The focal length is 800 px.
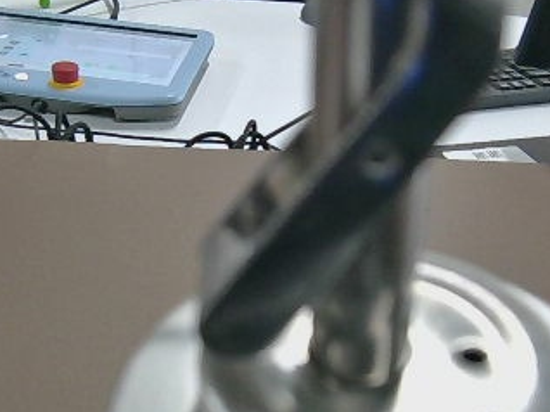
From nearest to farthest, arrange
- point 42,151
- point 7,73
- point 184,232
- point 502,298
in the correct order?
point 502,298 < point 184,232 < point 42,151 < point 7,73

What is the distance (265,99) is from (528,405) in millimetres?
820

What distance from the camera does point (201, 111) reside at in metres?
0.899

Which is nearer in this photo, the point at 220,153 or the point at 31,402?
the point at 31,402

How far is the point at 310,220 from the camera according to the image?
0.128 meters

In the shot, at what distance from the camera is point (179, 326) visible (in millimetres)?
176

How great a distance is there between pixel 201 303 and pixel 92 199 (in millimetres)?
413

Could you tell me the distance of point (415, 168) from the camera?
0.124 meters

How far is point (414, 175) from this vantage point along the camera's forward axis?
12.5 cm

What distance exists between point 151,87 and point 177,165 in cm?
30.4

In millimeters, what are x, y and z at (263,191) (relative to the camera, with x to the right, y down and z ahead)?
(-2, -2, 137)

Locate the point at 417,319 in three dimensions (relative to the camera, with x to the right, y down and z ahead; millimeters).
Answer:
(28, 23, 159)

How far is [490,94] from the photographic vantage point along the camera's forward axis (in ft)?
3.191

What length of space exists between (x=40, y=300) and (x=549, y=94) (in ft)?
2.490

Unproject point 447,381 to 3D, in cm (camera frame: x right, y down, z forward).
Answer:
(3.1, 3.2, 14.4)

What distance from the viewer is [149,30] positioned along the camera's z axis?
101.9 cm

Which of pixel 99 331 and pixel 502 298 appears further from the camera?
pixel 99 331

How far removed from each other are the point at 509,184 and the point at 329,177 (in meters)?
0.513

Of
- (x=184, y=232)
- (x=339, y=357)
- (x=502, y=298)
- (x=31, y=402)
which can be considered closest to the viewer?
(x=339, y=357)

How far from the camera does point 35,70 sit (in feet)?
2.908

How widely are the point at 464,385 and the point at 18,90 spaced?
2.537 ft

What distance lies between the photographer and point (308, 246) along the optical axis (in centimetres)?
13.0

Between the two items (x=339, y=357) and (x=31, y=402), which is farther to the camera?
(x=31, y=402)
